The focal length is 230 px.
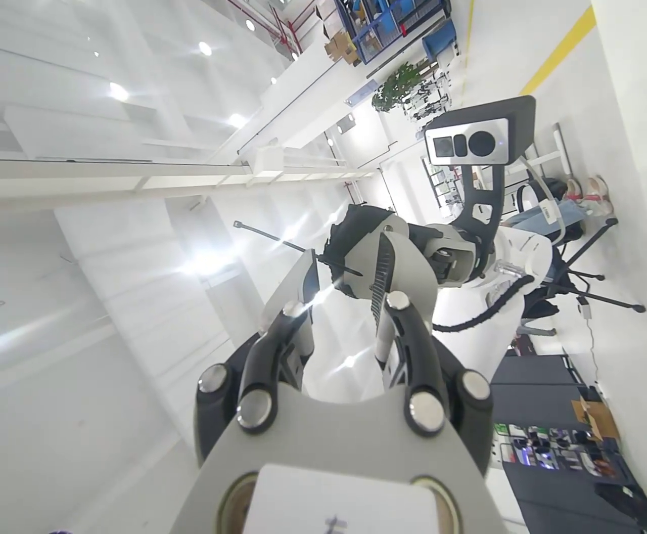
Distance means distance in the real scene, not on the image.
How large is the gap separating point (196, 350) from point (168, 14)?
239.51 inches

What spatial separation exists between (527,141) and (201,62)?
249.83 inches

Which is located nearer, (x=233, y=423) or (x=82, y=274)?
(x=233, y=423)

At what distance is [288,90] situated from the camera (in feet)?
16.27

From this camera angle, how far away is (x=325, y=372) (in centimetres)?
511.0

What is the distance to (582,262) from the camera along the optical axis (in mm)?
2282

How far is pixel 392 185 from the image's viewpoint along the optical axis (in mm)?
7374

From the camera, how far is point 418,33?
414.3 cm

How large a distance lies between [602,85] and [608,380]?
11.120 feet

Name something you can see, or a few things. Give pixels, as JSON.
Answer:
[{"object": "zip tie", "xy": [273, 239]}]

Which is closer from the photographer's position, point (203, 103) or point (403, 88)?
point (203, 103)

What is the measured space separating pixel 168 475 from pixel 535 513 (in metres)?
5.55

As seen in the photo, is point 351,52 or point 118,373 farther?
point 351,52

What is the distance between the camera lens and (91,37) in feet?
10.47

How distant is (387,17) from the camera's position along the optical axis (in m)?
3.82

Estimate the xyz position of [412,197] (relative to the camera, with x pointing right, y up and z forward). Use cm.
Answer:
(216.2, 163.2, 702.7)

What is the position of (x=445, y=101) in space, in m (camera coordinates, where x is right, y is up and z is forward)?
(2.579, 3.718, 5.655)

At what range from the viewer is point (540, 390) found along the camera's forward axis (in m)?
3.89
